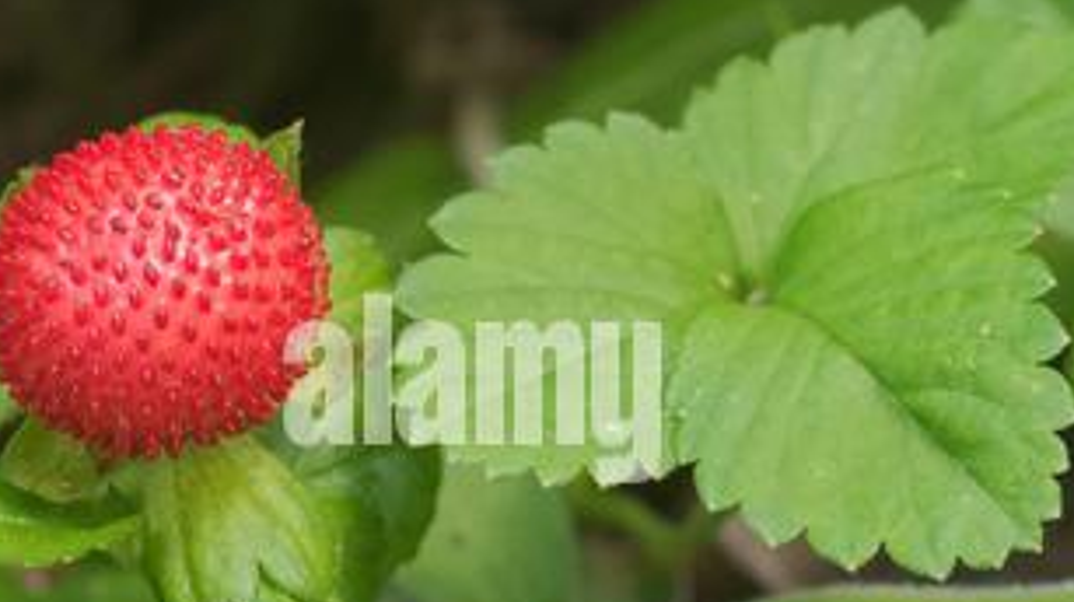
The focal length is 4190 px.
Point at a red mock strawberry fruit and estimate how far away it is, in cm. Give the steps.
Location: (152, 288)
Edges: (8, 390), (295, 194)
Span in pixels = √((295 − 8)² + (390 − 194)²) = 348 px
True span ≈ 1.3 cm
Distance = focal length × true span / span in pixels = 4190 × 1.3 / 348 = 15.7 cm
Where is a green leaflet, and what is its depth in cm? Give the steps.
Location: (813, 285)
Edges: (407, 299), (1044, 271)
Span in pixels = √((1044 − 407)² + (299 − 271)²) = 638 px
True span ≈ 2.5 cm
Distance = focal length × true span / span in pixels = 4190 × 2.5 / 638 = 16.4 cm
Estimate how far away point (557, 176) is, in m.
0.169
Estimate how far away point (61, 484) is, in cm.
15.8
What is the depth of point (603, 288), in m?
0.166
